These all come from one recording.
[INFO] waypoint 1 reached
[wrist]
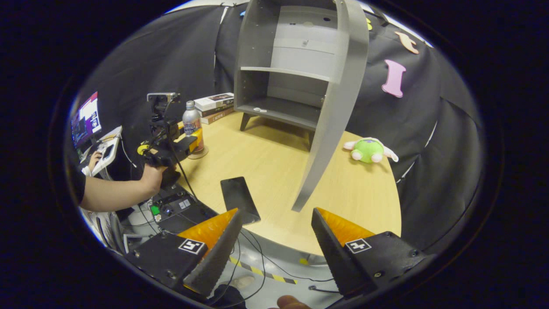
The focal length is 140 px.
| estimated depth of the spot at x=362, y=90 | 0.67 m |
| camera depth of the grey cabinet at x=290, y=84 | 0.66 m |
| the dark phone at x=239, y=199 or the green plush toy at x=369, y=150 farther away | the green plush toy |
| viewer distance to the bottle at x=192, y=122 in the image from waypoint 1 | 0.37 m |
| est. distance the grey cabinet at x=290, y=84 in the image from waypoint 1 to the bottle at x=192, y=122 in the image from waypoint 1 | 0.54 m |
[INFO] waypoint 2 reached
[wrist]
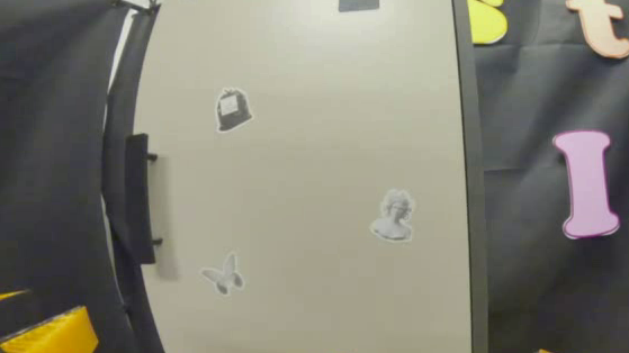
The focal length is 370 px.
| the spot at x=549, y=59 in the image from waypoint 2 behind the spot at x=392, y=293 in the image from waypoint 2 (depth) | 0.49 m |
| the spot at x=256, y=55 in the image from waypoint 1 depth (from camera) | 0.48 m |
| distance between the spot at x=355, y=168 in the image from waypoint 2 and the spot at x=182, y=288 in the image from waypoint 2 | 0.26 m |
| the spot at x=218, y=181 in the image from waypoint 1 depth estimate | 0.38 m |
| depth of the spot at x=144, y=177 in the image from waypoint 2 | 0.39 m |
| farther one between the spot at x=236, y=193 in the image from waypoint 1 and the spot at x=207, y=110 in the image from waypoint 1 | the spot at x=207, y=110 in the image from waypoint 1 |
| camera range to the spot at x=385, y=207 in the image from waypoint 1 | 0.33 m |
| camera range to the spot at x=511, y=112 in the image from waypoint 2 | 0.86 m |
